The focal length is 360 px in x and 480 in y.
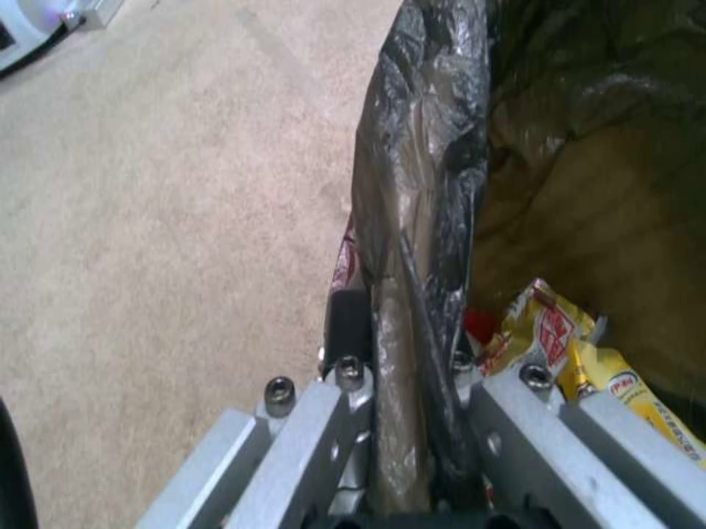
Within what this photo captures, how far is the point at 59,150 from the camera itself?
2.490 feet

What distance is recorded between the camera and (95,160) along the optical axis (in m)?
0.727

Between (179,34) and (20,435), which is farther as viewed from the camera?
(179,34)

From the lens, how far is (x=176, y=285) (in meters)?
0.580

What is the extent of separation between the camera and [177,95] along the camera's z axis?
0.794 metres

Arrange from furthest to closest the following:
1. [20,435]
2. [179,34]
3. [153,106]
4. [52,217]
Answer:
[179,34] > [153,106] > [52,217] > [20,435]

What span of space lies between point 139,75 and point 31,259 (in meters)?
0.404

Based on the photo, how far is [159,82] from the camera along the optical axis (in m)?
0.822

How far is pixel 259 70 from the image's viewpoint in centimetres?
80.1

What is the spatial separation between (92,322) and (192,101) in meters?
0.407

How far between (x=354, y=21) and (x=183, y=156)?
1.510ft

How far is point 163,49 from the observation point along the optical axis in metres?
0.887

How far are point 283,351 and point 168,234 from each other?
0.936 ft

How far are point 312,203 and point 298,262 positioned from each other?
0.095 metres

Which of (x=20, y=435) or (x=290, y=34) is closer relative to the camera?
(x=20, y=435)

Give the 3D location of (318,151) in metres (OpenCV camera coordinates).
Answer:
(-0.063, -0.166, 0.678)

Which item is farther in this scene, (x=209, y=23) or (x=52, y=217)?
(x=209, y=23)

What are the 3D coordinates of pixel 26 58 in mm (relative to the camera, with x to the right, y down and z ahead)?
(-885, -429, 956)

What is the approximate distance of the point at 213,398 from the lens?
0.498m

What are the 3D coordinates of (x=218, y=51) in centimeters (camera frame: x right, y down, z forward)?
(-32.1, -39.3, 85.4)

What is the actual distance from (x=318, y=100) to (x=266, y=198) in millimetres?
213

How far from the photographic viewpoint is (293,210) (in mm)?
625

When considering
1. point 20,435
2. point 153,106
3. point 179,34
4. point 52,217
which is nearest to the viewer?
point 20,435
